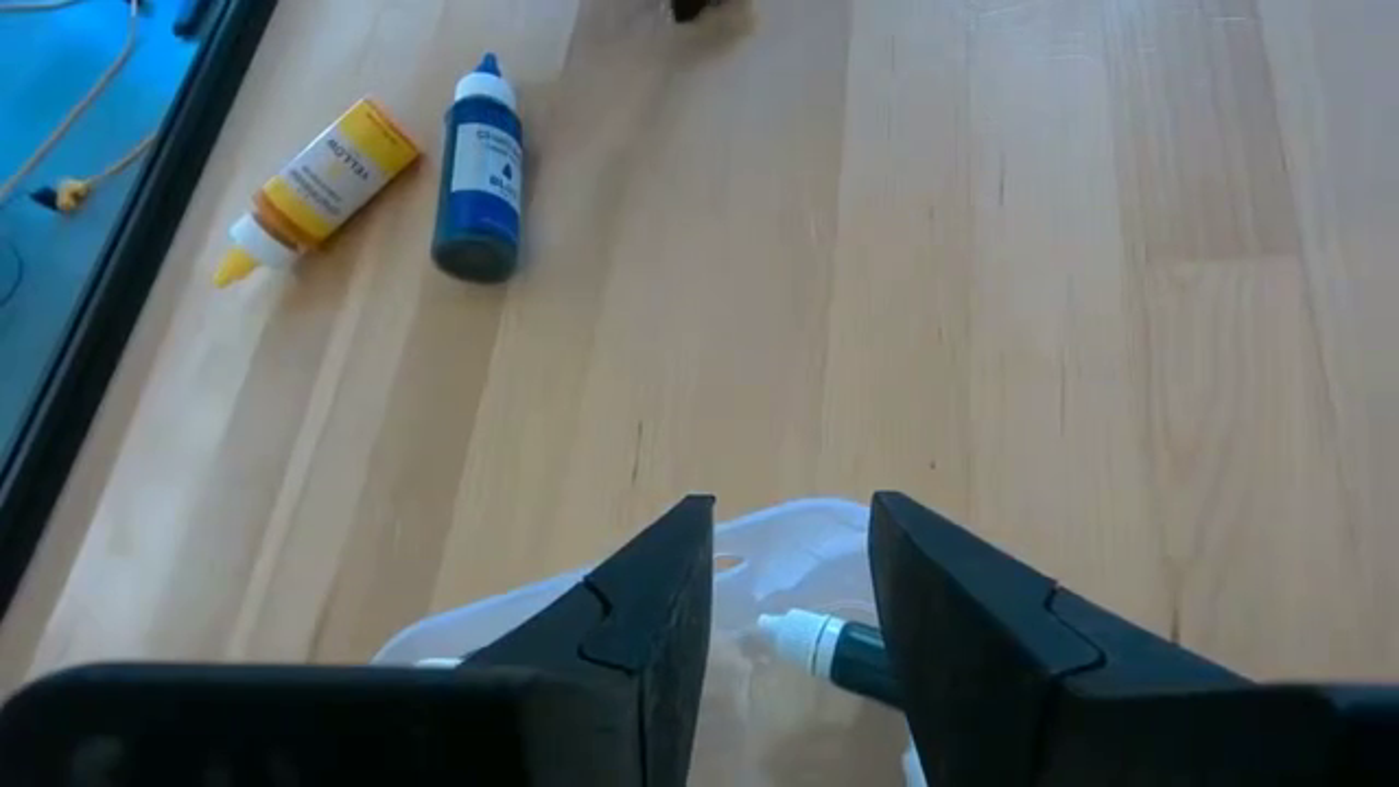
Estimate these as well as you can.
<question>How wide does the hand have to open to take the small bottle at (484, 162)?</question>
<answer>The small bottle at (484, 162): about 3.2 cm.</answer>
